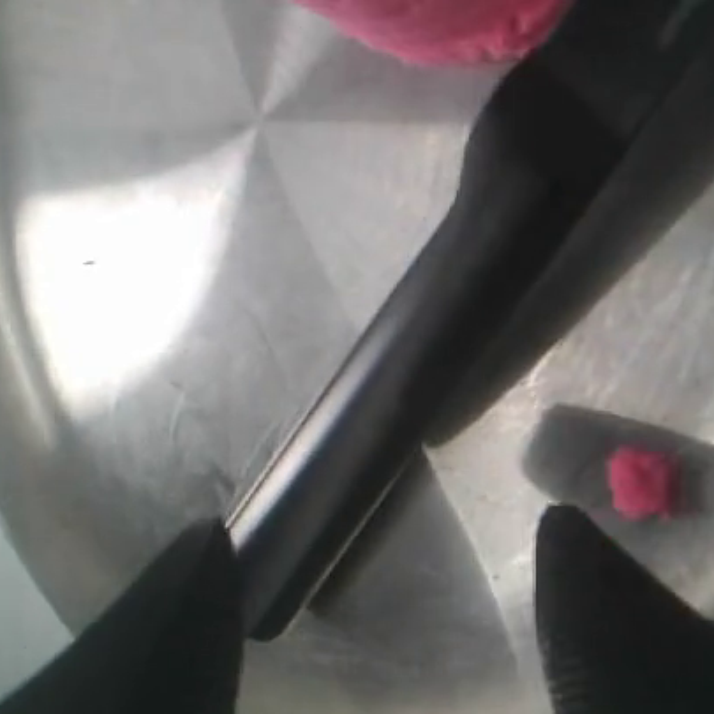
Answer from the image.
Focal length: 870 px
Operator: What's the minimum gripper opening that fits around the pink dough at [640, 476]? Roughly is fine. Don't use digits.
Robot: one centimetre
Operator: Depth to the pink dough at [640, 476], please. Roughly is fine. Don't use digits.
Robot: fourteen centimetres
